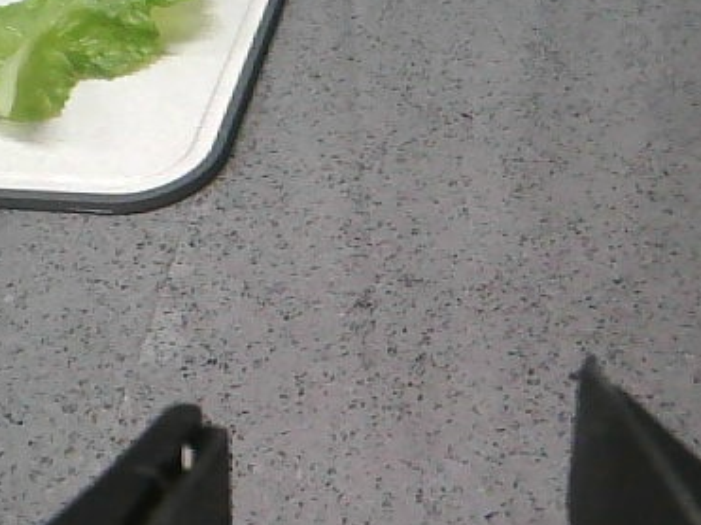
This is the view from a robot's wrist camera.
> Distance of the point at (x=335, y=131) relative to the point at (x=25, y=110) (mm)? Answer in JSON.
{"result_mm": 149}
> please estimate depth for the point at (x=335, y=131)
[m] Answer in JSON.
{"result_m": 0.457}
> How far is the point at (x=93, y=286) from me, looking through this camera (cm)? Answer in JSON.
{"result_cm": 39.2}
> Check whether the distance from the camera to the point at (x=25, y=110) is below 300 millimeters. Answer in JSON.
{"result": false}
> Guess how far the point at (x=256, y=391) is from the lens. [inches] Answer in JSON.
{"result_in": 13.8}
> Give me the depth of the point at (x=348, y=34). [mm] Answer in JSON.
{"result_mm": 518}
